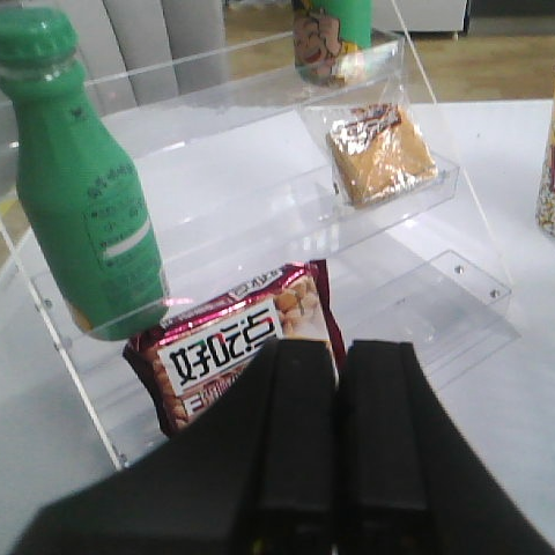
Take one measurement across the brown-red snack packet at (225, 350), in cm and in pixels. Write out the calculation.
Physical size ≈ 13.4 cm
Edge pixels: (144, 384), (329, 308)
Size in pixels = √((329 - 144)² + (384 - 308)²) = 200 px
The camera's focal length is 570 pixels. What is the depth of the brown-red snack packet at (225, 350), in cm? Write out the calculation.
Depth = focal length × physical size / size in pixels = 570 × 13.4 / 200 = 38.2 cm
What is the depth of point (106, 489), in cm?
6.9
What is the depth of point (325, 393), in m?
0.096
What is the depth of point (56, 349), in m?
0.513
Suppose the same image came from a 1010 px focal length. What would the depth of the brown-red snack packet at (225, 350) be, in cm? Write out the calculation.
Depth = focal length × physical size / size in pixels = 1010 × 13.4 / 200 = 67.7 cm
